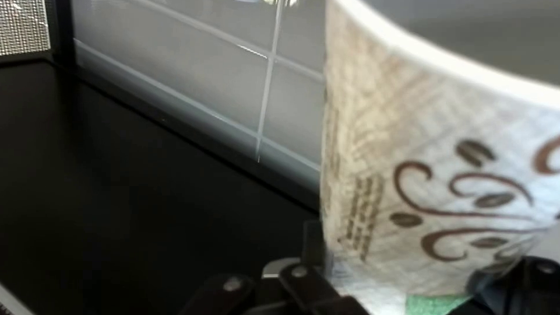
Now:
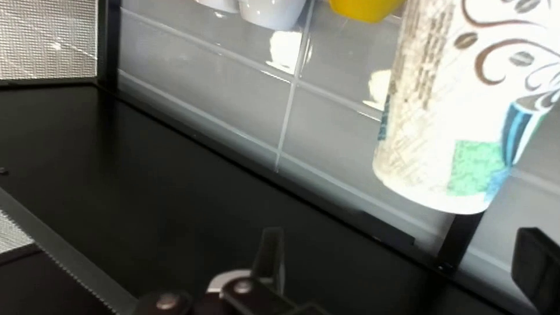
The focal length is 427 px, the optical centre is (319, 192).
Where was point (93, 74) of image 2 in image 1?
[46, 47]
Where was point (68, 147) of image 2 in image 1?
[15, 148]
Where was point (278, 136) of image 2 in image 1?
[257, 119]
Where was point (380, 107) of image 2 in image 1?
hidden
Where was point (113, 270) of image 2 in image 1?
[62, 314]
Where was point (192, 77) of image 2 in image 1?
[158, 51]
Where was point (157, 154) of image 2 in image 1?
[121, 148]
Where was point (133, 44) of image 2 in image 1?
[89, 11]
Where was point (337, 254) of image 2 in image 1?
hidden
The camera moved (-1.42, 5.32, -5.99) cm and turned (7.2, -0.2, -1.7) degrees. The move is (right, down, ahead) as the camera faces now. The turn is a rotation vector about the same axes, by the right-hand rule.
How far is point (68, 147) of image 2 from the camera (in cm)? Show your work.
In image 1: (15, 148)
Lens distortion: small
With the camera's turn undone = (15, 148) rotated by (-7.2, 0.2, 1.7) degrees = (20, 193)
Parallax in x = 20 - 68 = -48 px
Pixels from centre = 20 - 319 = -299 px
Depth = (focal length * move right - pixels from centre * move ahead) / parallax = (427 * (-1.42) - (-299) * (-5.99)) / (-48) = (-606.34 - 1791.01) / (-48) = -2397.35 / (-48) = 49.9 cm
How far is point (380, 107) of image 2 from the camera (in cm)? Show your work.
In image 1: hidden, so can't triangulate
Depth by eye: about 49.5 cm
